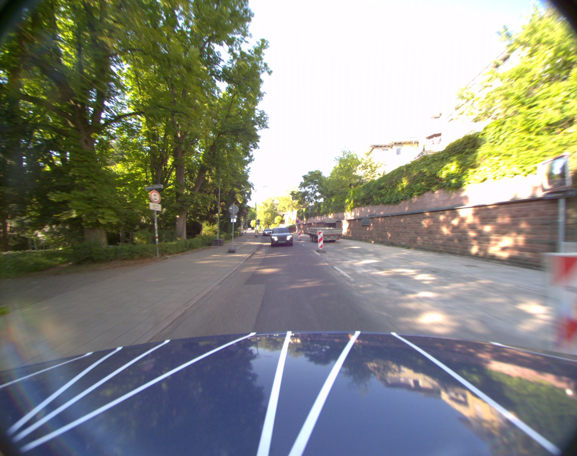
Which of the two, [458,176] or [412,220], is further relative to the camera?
[412,220]

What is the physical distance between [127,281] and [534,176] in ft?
46.3

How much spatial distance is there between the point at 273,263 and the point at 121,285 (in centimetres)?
554

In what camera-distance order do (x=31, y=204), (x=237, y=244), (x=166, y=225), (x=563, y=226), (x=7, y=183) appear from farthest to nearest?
(x=166, y=225) > (x=237, y=244) > (x=31, y=204) > (x=7, y=183) > (x=563, y=226)

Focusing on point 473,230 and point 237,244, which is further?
point 237,244

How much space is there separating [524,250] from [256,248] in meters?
14.3

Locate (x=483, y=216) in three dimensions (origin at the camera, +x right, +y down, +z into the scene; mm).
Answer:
(7959, -552, 8330)

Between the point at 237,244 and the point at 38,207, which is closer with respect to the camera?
the point at 38,207

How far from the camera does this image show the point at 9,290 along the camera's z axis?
22.0ft

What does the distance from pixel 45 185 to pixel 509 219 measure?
2036 cm

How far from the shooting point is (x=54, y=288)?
5.99 m

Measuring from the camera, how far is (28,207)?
35.9ft

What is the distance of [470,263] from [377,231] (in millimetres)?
8780

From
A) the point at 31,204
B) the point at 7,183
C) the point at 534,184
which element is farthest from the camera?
the point at 31,204

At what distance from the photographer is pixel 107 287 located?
5.70 metres

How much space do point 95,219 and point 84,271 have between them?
8.67 feet

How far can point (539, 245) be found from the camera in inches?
253

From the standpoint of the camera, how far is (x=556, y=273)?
6096 millimetres

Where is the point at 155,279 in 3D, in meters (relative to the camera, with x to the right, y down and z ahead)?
(-4.32, 1.58, 6.51)

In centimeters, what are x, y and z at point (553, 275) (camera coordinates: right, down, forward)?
(796, 137, 610)

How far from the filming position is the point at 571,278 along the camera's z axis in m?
5.69

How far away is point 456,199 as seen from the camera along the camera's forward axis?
406 inches

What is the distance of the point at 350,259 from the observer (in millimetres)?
10198
